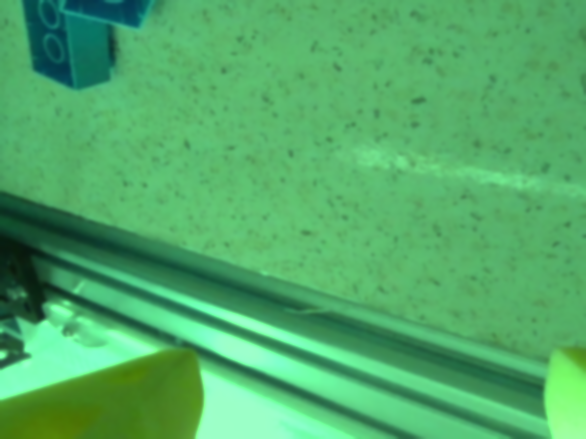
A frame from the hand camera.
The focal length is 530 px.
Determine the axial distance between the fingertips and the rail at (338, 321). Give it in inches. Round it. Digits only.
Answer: 5
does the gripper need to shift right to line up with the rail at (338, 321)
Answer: no
